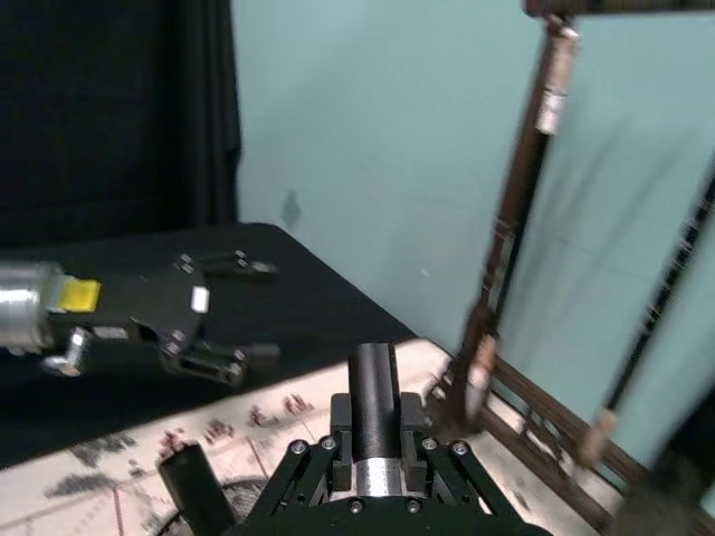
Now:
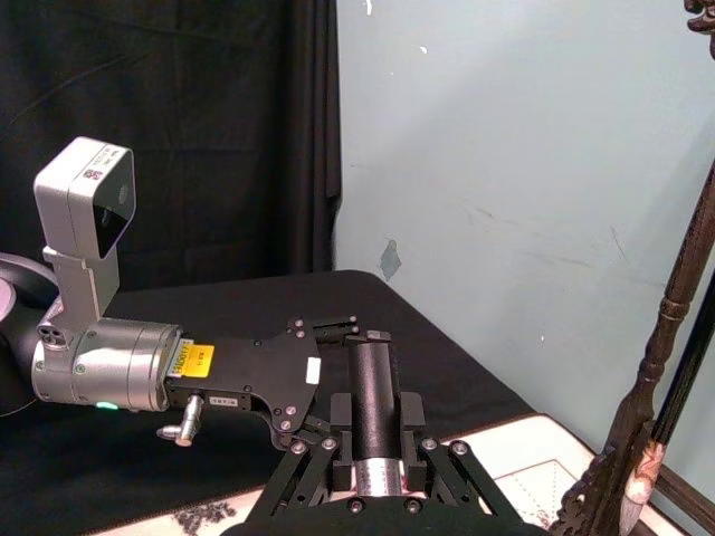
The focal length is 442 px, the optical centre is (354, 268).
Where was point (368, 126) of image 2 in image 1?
[264, 75]
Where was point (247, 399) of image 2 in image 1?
[133, 327]
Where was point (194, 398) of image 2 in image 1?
[79, 329]
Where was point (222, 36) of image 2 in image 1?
out of view
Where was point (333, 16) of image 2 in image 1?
out of view
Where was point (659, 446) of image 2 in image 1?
[492, 339]
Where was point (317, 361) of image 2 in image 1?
[204, 291]
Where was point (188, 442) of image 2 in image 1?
[76, 372]
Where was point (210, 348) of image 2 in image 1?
[95, 285]
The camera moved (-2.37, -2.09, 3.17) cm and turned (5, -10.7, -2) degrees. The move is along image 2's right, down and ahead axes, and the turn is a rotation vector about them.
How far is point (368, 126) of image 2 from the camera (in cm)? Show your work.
Match in image 1: (264, 75)
Lens distortion: small
Corrected for the turn = (264, 75) rotated by (-5, 10.7, 2) degrees = (355, 121)
Disparity in x = 355 - 368 = -13 px
Pixels from centre = 355 - 354 = 1 px
Depth = (focal length * move right - pixels from centre * move ahead) / disparity = (442 * (-2.37) - 1 * 3.17) / (-13) = (-1047.54 - 3.17) / (-13) = -1050.71 / (-13) = 80.8 cm
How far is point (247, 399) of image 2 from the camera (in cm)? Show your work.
Match in image 1: (133, 327)
Lens distortion: small
Corrected for the turn = (133, 327) rotated by (-5, 10.7, 2) degrees = (224, 355)
Disparity in y = 355 - 399 = -44 px
Pixels from centre = 355 - 268 = 87 px
Depth = (focal length * move down - pixels from centre * move ahead) / disparity = (442 * (-2.09) - 87 * 3.17) / (-44) = (-923.78 - 275.79) / (-44) = -1199.57 / (-44) = 27.3 cm
